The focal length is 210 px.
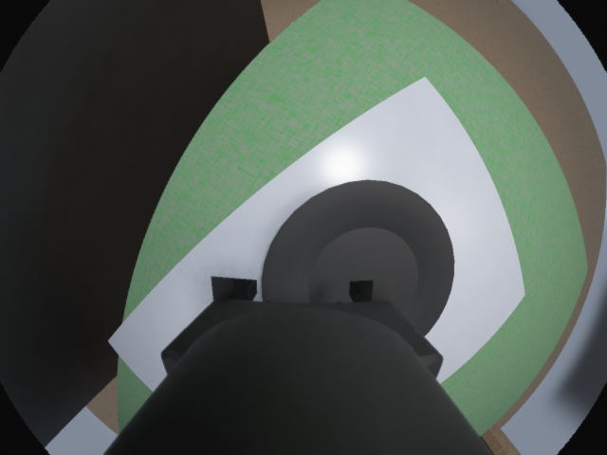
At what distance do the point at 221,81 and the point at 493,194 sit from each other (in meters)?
0.689

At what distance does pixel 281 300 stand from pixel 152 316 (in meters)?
0.195

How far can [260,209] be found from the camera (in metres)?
0.211

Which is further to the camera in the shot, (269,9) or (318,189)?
(269,9)

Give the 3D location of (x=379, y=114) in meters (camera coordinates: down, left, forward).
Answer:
(-0.125, -0.084, 0.200)

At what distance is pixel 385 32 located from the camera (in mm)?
188

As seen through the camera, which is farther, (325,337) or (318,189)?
(318,189)

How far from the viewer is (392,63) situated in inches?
7.62

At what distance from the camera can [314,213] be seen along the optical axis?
19.8 cm

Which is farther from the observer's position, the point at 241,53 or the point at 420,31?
the point at 241,53

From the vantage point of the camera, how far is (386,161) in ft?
0.673

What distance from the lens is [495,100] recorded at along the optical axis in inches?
7.60

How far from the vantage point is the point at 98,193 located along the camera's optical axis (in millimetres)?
308

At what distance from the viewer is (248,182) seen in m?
0.209

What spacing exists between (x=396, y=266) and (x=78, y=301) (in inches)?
30.31

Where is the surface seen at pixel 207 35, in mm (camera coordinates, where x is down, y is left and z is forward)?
(-440, 221, 306)

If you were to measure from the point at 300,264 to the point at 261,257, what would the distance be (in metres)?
0.042
